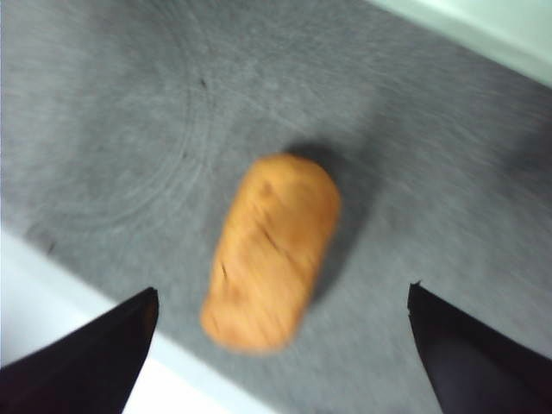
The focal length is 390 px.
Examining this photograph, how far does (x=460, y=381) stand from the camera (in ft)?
0.304

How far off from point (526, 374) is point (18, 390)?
0.308ft

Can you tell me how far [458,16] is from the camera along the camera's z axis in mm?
174

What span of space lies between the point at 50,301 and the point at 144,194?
100 millimetres

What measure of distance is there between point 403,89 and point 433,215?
62 millimetres

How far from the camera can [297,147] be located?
200 millimetres

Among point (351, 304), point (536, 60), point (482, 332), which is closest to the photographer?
point (482, 332)

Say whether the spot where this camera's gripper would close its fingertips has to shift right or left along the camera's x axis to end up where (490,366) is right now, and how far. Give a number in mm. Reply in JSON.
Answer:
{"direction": "right", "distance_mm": 42}

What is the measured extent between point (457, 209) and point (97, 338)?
160mm

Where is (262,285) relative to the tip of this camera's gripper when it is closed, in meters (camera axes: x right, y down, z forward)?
(-0.010, 0.004, 0.040)

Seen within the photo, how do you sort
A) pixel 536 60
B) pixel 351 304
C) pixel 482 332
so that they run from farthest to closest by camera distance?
pixel 351 304 > pixel 536 60 > pixel 482 332

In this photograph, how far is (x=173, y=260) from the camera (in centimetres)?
22.6

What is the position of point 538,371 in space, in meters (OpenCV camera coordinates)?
(0.049, 0.032, 0.074)

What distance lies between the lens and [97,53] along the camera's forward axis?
0.222 m

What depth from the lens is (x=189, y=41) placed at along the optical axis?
20.8cm

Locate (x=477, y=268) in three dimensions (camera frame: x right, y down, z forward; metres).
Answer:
(0.093, 0.030, 0.186)

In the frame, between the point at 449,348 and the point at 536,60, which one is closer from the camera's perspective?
the point at 449,348

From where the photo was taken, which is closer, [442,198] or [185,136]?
[442,198]

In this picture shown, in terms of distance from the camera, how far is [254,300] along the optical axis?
0.543ft

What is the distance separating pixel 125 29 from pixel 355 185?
0.153 meters

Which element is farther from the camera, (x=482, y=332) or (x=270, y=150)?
(x=270, y=150)

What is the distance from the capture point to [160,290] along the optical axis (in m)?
0.230

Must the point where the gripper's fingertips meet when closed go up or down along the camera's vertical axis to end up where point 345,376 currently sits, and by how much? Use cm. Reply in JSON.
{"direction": "down", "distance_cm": 6.2}

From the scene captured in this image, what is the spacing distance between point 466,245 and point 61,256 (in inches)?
9.18

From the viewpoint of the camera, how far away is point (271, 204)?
16.4 centimetres

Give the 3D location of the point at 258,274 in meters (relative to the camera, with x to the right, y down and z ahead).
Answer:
(-0.010, 0.029, 0.163)

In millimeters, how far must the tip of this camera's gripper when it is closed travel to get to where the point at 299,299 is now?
44
